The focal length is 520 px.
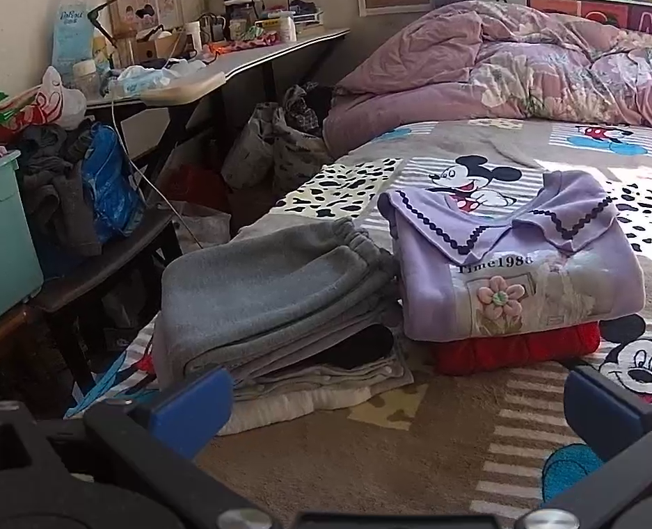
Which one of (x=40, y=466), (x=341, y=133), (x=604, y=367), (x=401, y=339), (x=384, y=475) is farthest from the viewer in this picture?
(x=341, y=133)

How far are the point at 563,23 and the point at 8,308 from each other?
1.71m

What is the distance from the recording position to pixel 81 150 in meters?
1.05

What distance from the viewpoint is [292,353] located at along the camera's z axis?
505 mm

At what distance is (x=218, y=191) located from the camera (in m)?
1.89

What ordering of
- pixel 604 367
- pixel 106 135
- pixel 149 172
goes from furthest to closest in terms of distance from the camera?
pixel 149 172, pixel 106 135, pixel 604 367

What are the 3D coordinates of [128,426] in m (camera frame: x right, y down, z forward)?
(-0.037, 0.030, 0.088)

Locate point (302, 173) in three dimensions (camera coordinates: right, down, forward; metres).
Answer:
(-0.081, -0.299, 1.690)

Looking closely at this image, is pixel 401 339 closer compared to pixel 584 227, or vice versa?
pixel 584 227

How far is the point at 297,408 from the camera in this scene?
0.52 meters

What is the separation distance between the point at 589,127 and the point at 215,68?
1.01 m

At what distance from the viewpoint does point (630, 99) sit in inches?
46.60

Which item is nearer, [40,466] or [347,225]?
[40,466]

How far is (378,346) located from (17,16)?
146.2cm

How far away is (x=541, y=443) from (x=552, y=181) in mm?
314

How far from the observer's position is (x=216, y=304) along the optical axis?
0.51 meters

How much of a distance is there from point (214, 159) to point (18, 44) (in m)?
0.99

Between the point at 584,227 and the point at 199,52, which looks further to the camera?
the point at 199,52

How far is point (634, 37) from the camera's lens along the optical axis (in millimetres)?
1318

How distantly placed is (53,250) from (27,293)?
0.11 metres

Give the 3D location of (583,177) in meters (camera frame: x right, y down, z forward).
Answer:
(0.302, -0.103, 0.552)

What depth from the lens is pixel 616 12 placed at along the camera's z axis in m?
1.35

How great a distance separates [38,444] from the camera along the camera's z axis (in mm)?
76
